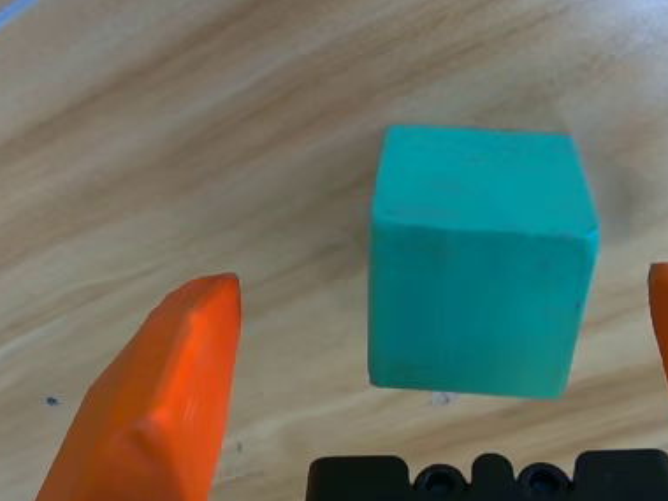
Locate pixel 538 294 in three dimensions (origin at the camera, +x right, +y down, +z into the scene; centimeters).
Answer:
(3.7, 0.8, 12.1)

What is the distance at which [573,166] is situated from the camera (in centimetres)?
13.3

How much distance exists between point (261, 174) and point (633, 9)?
87 millimetres

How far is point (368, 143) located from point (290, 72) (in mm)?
22

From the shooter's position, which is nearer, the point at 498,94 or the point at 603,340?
the point at 498,94

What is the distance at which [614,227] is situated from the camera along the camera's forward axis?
15.7 cm

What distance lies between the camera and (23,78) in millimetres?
158

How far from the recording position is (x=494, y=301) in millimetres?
123

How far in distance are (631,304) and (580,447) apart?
5.5 centimetres

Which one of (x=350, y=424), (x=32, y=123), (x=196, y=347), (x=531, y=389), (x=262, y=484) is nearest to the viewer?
(x=196, y=347)

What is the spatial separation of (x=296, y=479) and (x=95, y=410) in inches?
5.37

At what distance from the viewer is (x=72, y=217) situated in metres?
0.178

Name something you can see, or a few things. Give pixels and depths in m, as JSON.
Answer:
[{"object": "green cube", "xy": [477, 261], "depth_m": 0.119}]

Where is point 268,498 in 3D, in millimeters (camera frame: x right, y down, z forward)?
(-22, 83, 234)

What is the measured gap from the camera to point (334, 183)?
161 mm

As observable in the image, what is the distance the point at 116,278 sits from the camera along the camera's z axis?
0.614 ft

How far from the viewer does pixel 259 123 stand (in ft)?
0.510

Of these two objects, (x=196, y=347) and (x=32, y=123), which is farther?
(x=32, y=123)
